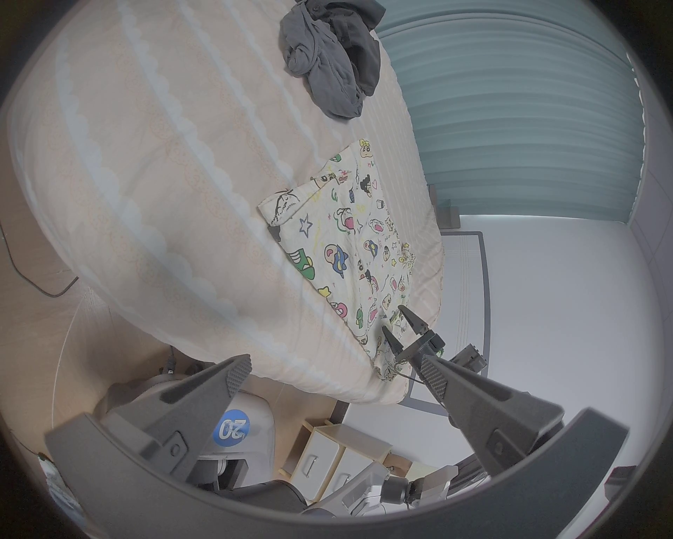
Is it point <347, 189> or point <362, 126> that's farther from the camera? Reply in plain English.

Measured from the camera, the farther of point <347, 189> and point <362, 126> is point <362, 126>.

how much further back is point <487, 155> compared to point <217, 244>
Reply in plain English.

The extra depth of point <487, 155> over point <217, 244> is 915 millimetres.

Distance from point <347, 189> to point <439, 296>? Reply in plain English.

The direct distance between point <439, 296> and point <347, 189> works out to 931 millimetres.

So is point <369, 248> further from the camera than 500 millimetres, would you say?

No.

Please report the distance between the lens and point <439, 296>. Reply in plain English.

The depth of point <439, 296> is 933 millimetres.

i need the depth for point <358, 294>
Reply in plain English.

In this image, the depth of point <358, 294> is roughly 309 millimetres.

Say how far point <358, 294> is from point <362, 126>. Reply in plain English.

Between point <358, 294> and point <362, 126>, the distance is 383 millimetres.

